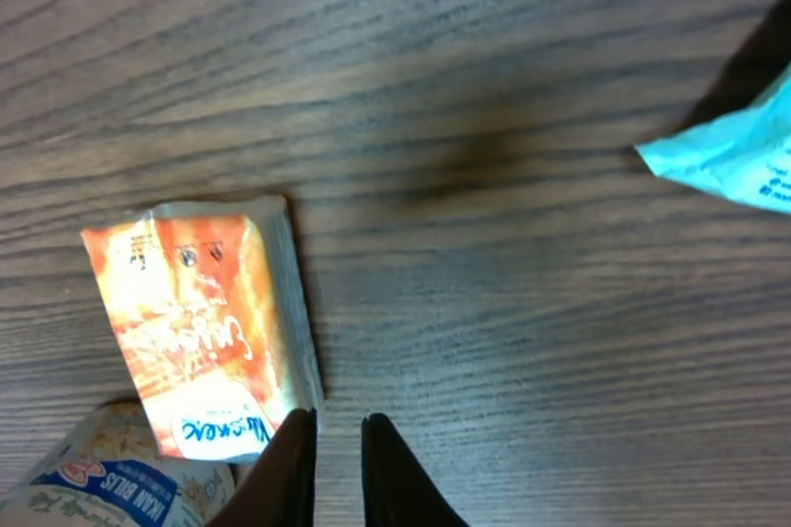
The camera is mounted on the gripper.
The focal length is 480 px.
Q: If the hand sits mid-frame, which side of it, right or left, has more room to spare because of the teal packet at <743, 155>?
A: left
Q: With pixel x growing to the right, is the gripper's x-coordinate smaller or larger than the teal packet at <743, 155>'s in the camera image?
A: smaller
